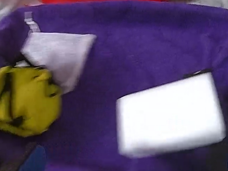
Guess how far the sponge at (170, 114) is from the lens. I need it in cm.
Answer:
16.1
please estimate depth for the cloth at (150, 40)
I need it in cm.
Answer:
25.8
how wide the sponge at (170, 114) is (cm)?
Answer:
5.4
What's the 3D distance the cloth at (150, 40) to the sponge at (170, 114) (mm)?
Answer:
122
